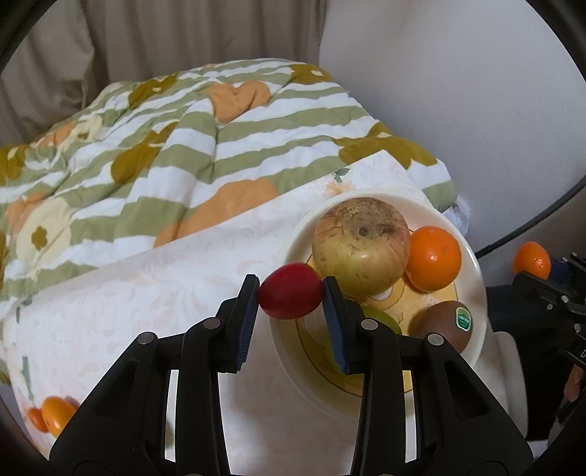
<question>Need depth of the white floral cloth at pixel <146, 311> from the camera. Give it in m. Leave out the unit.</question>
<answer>0.154</answer>
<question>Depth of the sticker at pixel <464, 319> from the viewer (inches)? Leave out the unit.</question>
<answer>4.8</answer>
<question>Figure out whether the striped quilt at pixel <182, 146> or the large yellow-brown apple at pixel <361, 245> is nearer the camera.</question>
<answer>large yellow-brown apple</answer>
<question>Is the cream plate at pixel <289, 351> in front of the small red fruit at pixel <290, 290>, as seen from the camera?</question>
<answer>Nope.</answer>
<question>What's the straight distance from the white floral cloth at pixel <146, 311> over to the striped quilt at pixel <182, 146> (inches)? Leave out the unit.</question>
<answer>15.3</answer>
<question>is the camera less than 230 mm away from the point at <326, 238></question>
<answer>Yep.</answer>
